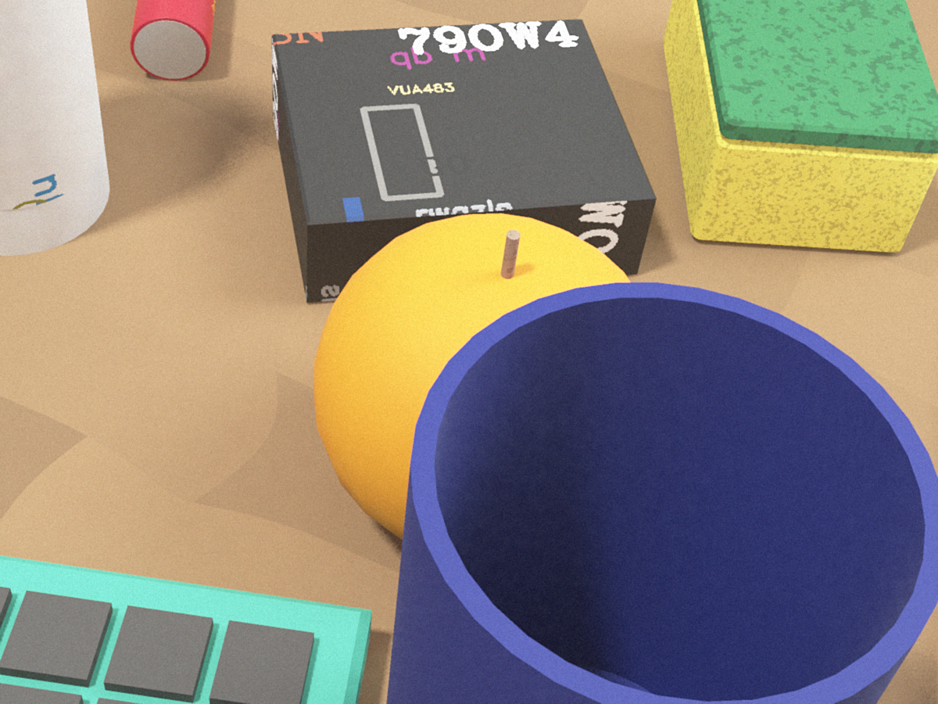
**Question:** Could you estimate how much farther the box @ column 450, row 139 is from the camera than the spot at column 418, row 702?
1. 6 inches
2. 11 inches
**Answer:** 1

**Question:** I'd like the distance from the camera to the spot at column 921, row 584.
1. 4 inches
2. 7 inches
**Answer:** 2

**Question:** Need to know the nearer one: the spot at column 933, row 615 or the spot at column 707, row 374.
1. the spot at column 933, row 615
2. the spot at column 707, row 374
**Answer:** 2

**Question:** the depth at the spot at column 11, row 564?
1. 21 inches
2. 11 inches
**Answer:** 2

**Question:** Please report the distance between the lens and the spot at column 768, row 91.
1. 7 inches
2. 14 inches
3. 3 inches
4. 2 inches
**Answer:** 2

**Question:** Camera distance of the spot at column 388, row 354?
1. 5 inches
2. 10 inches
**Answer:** 2

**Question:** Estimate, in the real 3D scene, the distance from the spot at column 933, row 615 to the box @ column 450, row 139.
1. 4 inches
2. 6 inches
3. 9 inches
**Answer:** 2

